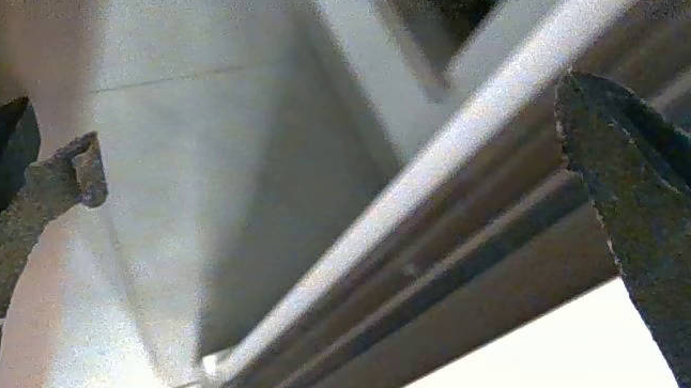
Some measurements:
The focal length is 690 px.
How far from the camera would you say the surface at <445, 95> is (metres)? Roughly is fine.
1.29 metres

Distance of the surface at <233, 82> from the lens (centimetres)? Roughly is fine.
145 centimetres

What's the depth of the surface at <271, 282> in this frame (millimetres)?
1319 millimetres

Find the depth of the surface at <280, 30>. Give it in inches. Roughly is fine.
61 inches

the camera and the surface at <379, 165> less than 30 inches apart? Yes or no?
no

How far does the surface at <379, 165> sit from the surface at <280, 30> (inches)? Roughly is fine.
15 inches

